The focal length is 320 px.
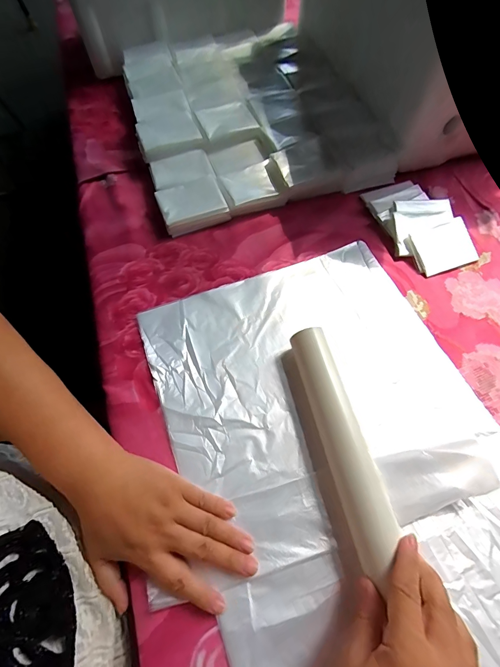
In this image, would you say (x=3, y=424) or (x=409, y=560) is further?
(x=3, y=424)

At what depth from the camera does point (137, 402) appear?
0.333 m

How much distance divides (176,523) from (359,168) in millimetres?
476

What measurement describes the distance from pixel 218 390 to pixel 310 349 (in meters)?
0.105

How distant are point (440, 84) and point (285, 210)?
0.222 m

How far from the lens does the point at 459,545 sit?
275 mm

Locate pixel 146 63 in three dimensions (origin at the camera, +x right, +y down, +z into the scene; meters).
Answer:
(-0.163, -0.424, 0.507)

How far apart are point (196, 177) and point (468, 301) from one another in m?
0.386

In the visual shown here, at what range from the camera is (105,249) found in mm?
431

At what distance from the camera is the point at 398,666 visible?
0.183 meters

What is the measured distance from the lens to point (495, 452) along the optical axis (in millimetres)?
306

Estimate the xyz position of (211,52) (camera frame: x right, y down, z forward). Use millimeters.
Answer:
(-63, -458, 526)

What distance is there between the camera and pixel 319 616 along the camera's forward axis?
0.827 ft

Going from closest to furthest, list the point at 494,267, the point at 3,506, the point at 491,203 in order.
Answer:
the point at 3,506 < the point at 494,267 < the point at 491,203

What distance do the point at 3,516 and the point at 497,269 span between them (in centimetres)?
54.8

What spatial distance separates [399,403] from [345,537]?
138 mm

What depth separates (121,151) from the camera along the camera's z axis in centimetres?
50.8

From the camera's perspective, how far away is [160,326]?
37.0 cm

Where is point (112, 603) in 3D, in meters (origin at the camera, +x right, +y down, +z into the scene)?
(-0.113, 0.221, 0.265)

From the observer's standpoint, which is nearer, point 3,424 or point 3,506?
point 3,506

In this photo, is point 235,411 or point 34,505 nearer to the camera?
point 34,505

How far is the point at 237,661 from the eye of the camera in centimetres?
24.0

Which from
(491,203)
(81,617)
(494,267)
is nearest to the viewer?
(81,617)
